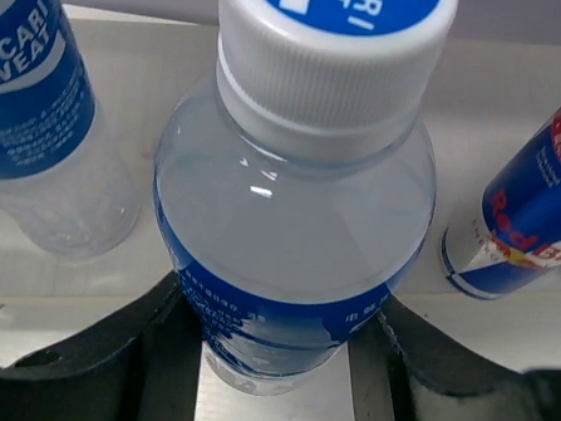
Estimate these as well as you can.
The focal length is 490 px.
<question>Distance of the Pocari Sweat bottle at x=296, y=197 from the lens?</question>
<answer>7.9 centimetres</answer>
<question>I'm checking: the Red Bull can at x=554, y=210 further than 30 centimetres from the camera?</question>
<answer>no</answer>
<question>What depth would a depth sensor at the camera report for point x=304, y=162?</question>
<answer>7.5 centimetres</answer>
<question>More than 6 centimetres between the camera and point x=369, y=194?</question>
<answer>yes</answer>
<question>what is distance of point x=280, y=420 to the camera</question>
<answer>30.8 centimetres</answer>
